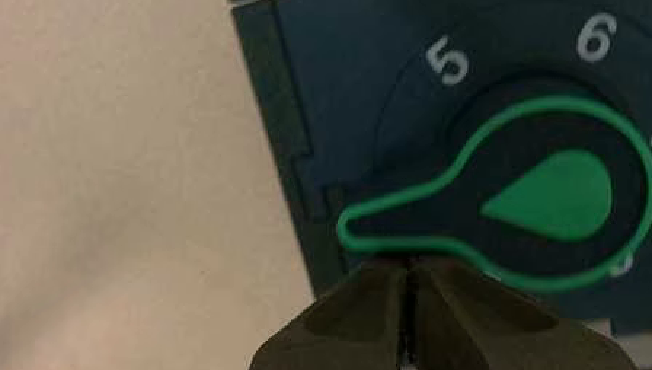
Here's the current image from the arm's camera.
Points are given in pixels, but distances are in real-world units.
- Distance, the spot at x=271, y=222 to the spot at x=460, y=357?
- 17.0 centimeters
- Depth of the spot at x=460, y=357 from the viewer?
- 9.2 centimeters
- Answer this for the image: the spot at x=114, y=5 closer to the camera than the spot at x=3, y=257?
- yes
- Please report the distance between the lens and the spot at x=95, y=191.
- 26.6 centimeters
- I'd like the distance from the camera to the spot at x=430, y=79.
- 13.7 centimeters
